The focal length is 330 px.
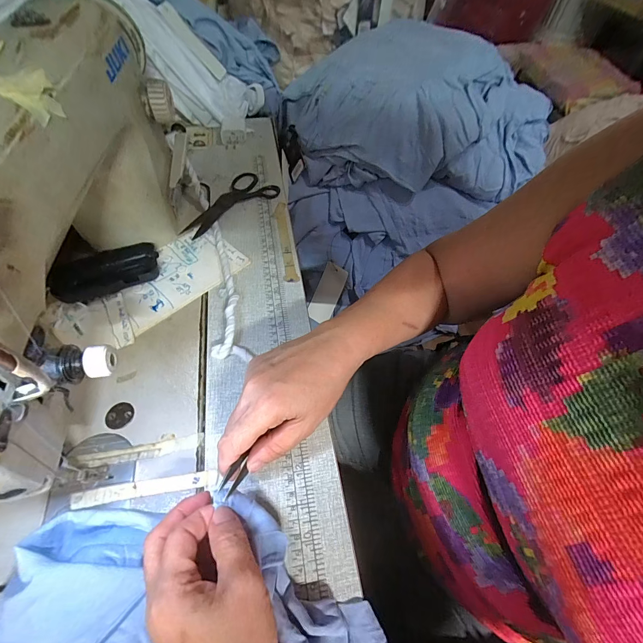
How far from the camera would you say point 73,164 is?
0.770 feet

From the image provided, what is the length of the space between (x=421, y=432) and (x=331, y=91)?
62.7cm

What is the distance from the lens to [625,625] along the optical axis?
0.171 metres

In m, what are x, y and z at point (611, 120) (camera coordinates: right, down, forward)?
(1.108, -0.768, 1.262)

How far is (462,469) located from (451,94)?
0.530m

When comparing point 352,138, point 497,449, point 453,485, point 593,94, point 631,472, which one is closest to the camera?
point 631,472

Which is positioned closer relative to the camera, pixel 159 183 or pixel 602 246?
pixel 602 246

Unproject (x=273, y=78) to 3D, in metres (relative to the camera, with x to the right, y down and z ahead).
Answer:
(-0.098, -0.494, 0.670)

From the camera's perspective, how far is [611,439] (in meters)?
0.185

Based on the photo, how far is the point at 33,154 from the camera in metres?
0.196

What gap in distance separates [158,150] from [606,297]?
471mm

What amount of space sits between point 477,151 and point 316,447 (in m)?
0.504

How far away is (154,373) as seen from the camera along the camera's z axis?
1.082 ft

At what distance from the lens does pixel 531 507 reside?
21.6 centimetres

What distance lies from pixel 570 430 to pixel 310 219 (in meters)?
0.497

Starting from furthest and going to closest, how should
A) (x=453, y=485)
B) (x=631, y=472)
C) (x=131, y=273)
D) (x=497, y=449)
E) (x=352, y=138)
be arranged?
1. (x=352, y=138)
2. (x=131, y=273)
3. (x=453, y=485)
4. (x=497, y=449)
5. (x=631, y=472)

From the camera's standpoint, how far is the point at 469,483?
29.0 cm

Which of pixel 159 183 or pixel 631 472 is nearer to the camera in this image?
pixel 631 472

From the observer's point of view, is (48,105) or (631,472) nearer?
(631,472)

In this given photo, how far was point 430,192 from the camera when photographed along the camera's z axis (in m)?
0.548

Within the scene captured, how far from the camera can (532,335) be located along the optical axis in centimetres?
23.4

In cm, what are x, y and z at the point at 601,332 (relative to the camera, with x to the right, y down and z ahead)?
(16.6, 0.6, 19.5)

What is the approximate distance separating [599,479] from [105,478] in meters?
0.351
